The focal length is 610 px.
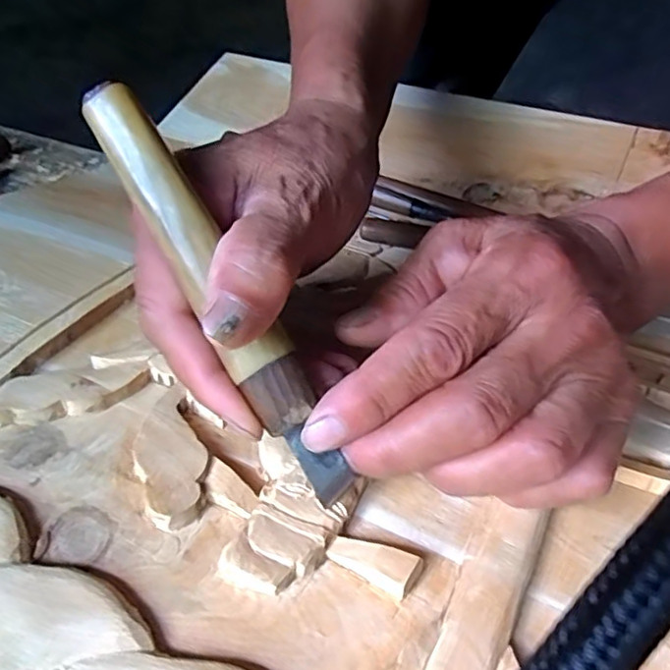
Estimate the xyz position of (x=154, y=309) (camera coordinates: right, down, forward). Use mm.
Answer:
(-58, -8, 194)

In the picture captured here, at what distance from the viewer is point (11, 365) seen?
9.95 inches

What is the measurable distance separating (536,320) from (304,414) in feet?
0.269

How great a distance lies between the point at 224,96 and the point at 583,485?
461 millimetres

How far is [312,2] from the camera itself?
0.323 meters

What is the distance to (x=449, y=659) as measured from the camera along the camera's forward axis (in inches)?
6.58

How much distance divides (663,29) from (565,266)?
2.514 metres

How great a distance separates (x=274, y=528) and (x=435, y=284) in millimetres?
105

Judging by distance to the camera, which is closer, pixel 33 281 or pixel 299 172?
pixel 299 172

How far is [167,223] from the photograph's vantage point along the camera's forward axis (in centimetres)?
18.5

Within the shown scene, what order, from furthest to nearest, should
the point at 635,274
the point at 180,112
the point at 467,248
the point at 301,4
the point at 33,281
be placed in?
the point at 180,112
the point at 301,4
the point at 33,281
the point at 635,274
the point at 467,248

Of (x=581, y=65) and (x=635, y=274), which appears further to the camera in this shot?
(x=581, y=65)

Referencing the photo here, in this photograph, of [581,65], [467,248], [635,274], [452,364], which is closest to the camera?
[452,364]

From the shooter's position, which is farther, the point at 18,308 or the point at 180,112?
the point at 180,112

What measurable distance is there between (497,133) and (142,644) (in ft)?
1.359

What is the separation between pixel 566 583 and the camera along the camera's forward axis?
0.632ft

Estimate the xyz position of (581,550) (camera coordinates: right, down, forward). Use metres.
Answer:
(0.082, 0.072, 0.203)

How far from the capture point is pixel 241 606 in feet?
0.609

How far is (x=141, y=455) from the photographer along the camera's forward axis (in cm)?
21.9

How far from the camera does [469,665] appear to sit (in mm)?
166

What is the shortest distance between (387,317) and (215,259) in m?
0.069

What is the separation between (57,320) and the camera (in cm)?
27.9

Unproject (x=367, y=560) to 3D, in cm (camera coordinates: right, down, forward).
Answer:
(1.0, 7.1, 19.0)
